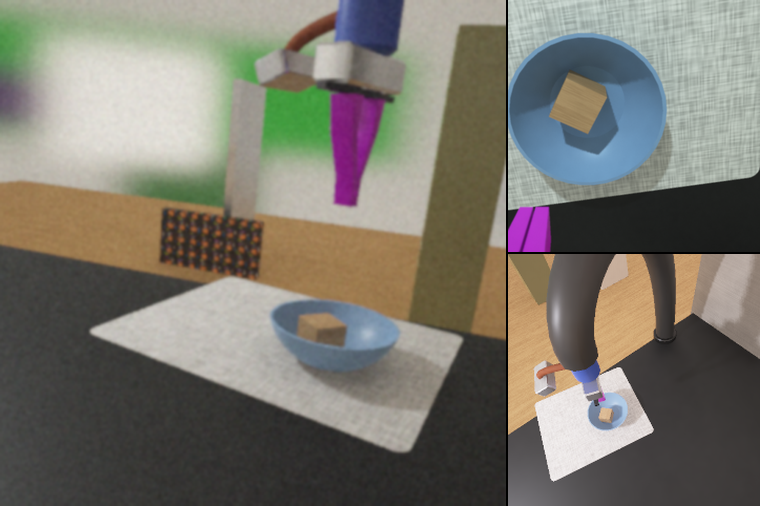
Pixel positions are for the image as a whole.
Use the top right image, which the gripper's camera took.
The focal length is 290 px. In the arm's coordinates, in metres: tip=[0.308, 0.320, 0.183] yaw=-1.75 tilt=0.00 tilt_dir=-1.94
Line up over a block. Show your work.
Block: pixel (578, 102)
Going straight down, the gripper lands at: (565, 109)
Offset right in the image: about 0.014 m
Offset up in the image: about 0.018 m
Image right, in the arm's axes = (cos(yaw), sin(yaw)) = (cos(-1.75), sin(-1.75)) = (-0.178, -0.984)
Image up, in the arm's axes = (-sin(yaw), cos(yaw)) = (0.984, -0.178)
Move = offset right * image right + offset up * image up = 0.014 * (-0.178, -0.984) + 0.018 * (0.984, -0.178) = (0.015, -0.017) m
Target = tip + move = (0.308, 0.320) + (0.015, -0.017) = (0.323, 0.303) m
Distance to move = sqrt(0.015^2 + (-0.017)^2) = 0.023 m
Already lined up (within 0.02 m)? 0.023 >= 0.02, so no
